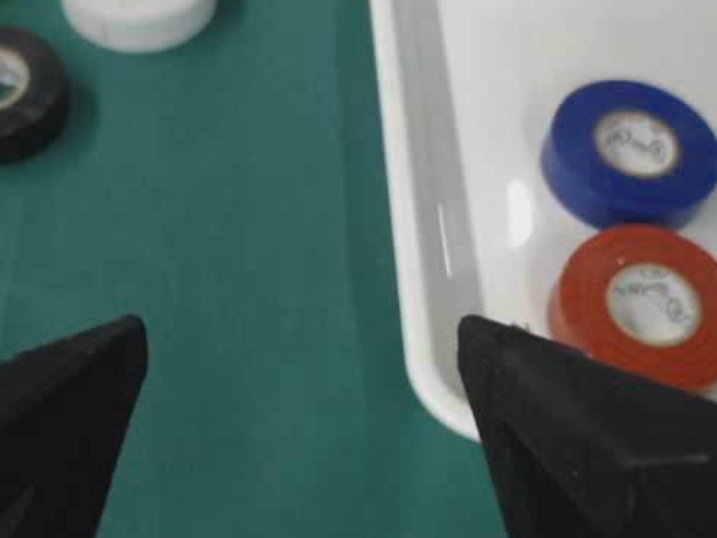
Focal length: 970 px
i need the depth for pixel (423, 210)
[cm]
The depth is 38.4cm.
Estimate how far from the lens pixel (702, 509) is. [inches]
Around 3.2in.
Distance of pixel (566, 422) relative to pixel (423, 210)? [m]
Best guess: 0.281m.
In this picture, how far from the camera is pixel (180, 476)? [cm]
Pixel (180, 476) sits about 33.8cm away.
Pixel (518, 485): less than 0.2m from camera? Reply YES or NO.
YES
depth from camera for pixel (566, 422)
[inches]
I'd say 4.2in.
